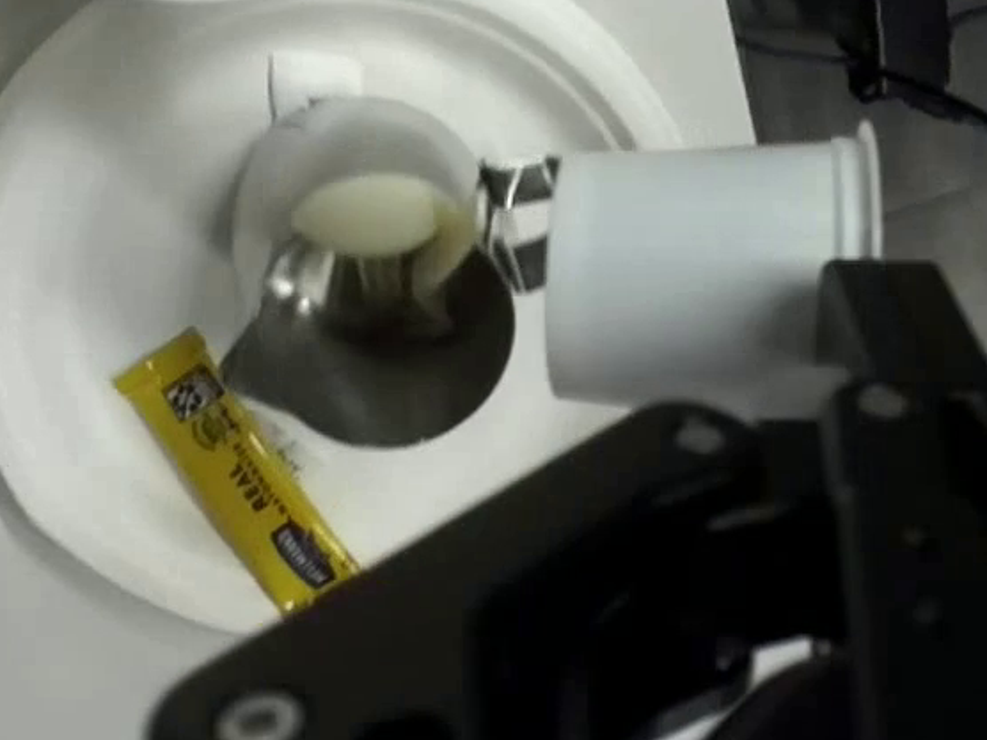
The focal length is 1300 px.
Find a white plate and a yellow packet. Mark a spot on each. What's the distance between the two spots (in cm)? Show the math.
White plate: at (84, 270), depth ≈ 38.9 cm
Yellow packet: at (256, 504), depth ≈ 41.1 cm
Offset across the image ≈ 8.8 cm
Depth offset = 41.1 - 38.9 = 2.2 cm
Straight-line distance = sqrt(offset across the image^2 + depth offset^2) = sqrt(8.8^2 + 2.2^2) = 9.1 cm
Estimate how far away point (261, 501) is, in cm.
41.1
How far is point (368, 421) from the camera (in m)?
0.328
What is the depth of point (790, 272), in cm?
17.7
